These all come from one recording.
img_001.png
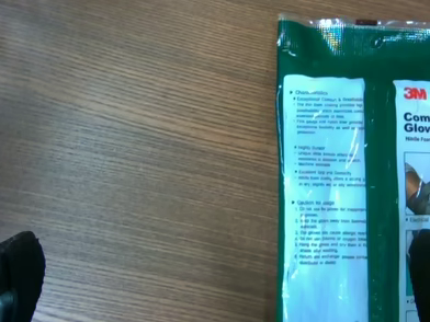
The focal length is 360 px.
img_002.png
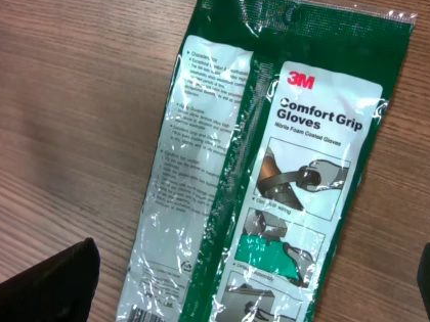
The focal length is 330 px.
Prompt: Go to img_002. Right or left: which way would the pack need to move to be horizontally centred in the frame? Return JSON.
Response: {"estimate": "left"}

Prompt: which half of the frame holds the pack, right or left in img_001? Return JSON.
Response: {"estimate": "right"}

